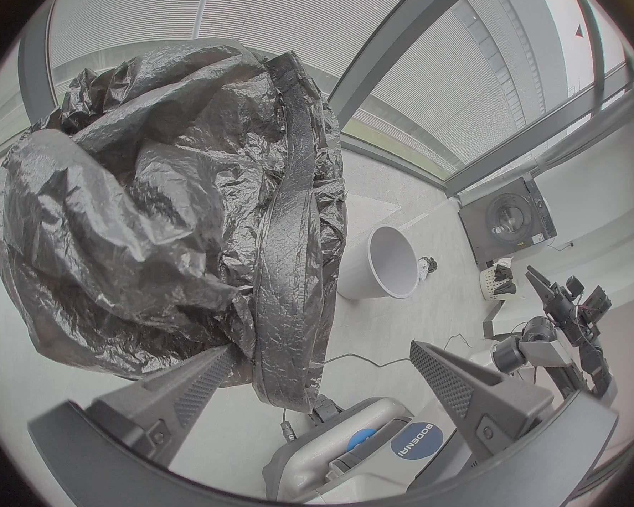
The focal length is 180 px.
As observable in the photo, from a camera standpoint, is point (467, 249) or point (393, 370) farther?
point (467, 249)

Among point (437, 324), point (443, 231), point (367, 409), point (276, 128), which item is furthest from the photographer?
point (443, 231)

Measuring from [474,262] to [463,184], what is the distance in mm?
769

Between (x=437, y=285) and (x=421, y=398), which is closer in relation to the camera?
(x=421, y=398)

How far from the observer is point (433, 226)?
48.75 inches

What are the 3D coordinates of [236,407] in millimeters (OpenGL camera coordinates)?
(-236, -450, -420)

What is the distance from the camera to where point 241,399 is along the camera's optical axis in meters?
0.433

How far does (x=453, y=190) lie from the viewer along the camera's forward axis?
1.519 metres

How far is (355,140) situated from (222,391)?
132.2 centimetres

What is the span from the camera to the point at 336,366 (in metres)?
0.601

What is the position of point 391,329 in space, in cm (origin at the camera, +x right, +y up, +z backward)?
(33.6, -34.4, -76.6)

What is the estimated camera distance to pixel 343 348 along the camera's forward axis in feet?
2.081

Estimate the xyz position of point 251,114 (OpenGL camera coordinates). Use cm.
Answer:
(-5.8, 12.2, -13.4)

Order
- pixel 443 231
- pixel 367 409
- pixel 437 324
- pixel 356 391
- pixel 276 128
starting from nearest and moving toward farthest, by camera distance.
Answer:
pixel 276 128, pixel 367 409, pixel 356 391, pixel 437 324, pixel 443 231

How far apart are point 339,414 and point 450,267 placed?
1284mm

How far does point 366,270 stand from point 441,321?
86.0cm

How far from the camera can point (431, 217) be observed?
1263 mm

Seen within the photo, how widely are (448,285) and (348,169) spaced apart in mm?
1025

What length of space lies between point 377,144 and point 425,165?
0.573 m

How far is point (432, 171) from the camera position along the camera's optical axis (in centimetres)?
143.0

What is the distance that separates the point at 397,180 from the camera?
1.185m

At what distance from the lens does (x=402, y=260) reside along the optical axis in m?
0.607
